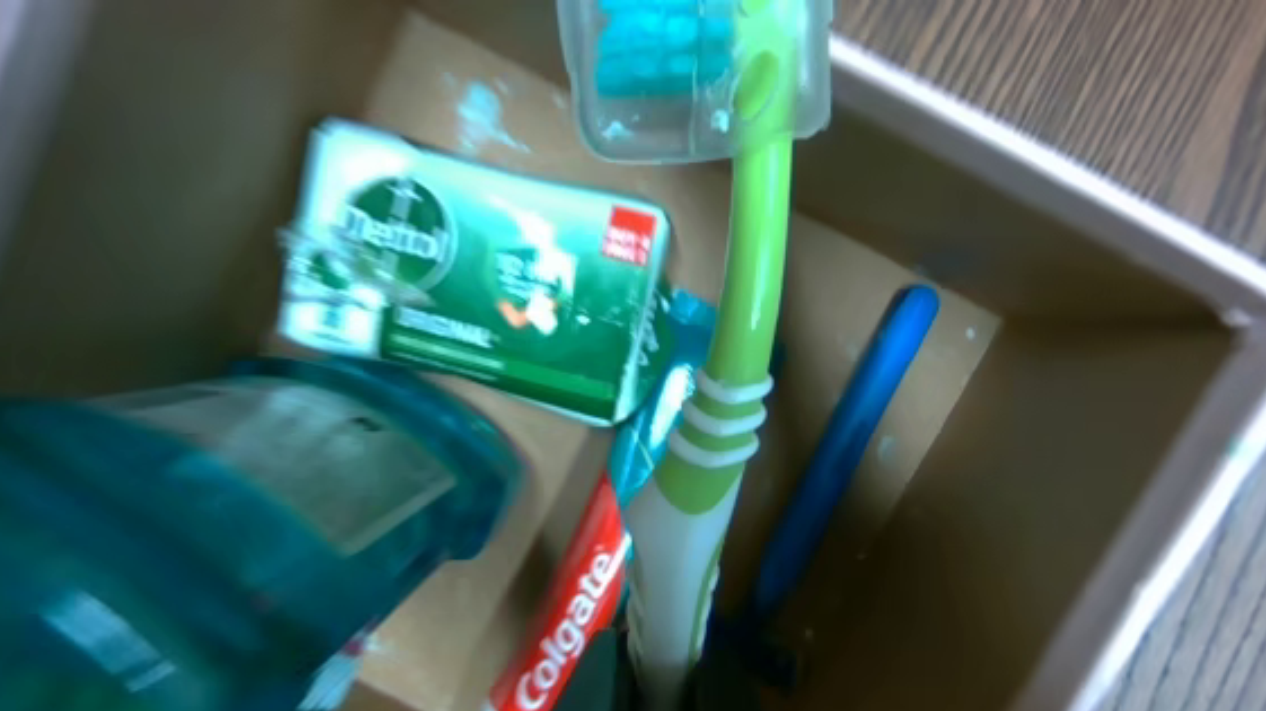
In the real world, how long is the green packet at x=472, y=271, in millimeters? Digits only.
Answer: 89
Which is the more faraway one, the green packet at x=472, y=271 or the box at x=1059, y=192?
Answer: green packet
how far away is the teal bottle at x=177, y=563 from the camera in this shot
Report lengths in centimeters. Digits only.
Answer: 9.1
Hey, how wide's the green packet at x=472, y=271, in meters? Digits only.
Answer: 0.049
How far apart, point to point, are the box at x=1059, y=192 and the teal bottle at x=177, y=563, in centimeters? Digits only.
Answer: 12.4
